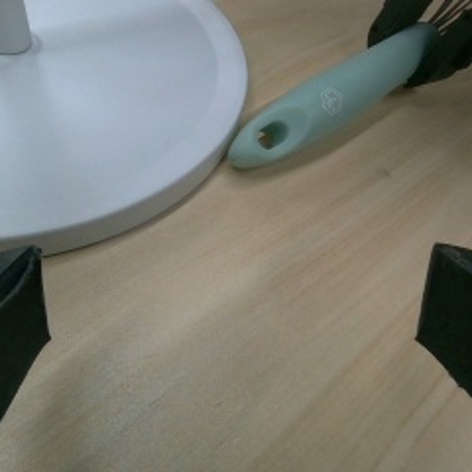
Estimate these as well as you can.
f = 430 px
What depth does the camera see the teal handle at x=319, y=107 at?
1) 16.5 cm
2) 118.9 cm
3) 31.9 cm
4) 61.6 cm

1) 16.5 cm

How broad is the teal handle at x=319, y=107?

2.1 cm

